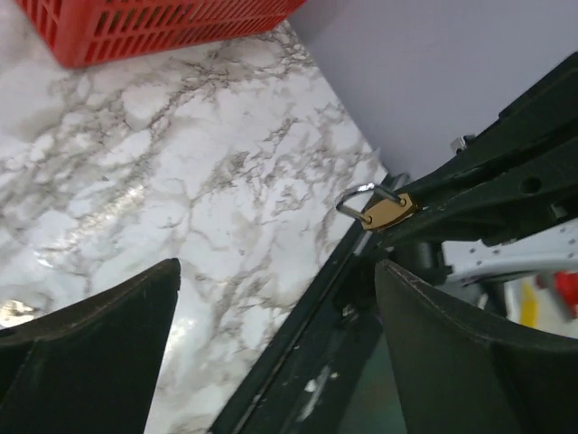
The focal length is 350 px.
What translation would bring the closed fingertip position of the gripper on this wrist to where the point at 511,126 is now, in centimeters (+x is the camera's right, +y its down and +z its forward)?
(12.0, -6.8, 3.2)

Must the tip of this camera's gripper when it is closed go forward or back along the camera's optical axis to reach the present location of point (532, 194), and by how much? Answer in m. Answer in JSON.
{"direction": "forward", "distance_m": 0.026}

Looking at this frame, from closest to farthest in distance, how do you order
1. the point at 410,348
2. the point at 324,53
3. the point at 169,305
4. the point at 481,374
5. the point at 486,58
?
the point at 481,374 < the point at 410,348 < the point at 169,305 < the point at 486,58 < the point at 324,53

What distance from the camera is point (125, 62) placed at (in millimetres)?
434

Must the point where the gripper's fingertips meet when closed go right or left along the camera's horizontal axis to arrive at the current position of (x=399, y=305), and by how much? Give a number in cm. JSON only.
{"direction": "right", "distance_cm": 4.1}

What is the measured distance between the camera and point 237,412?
40.2 cm

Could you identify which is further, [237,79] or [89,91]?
[237,79]

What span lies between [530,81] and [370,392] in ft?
1.846

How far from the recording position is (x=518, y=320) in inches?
39.00

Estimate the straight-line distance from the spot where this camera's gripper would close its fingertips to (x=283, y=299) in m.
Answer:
0.351

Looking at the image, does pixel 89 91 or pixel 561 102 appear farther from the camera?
pixel 89 91

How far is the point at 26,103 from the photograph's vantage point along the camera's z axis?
0.351m

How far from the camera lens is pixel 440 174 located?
0.639 ft

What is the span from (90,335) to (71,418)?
0.017m

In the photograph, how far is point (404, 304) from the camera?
4.32 inches

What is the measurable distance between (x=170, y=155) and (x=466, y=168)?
1.160ft

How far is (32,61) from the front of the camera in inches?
14.39

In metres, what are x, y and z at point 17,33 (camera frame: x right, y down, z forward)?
(-0.284, -0.194, 0.364)

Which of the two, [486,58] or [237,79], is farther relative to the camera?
[486,58]

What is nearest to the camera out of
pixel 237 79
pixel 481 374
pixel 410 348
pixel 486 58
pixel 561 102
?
pixel 481 374

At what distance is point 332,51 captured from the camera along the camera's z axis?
2.361ft

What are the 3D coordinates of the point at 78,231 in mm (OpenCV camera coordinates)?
(-212, 10, 348)

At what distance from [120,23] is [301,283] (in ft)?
1.247

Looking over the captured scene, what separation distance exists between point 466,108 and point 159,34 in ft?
1.751

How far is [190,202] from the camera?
0.438 m

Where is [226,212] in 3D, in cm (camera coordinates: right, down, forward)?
(-8.6, -1.2, 46.9)

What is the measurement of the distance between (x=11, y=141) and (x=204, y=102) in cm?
23.7
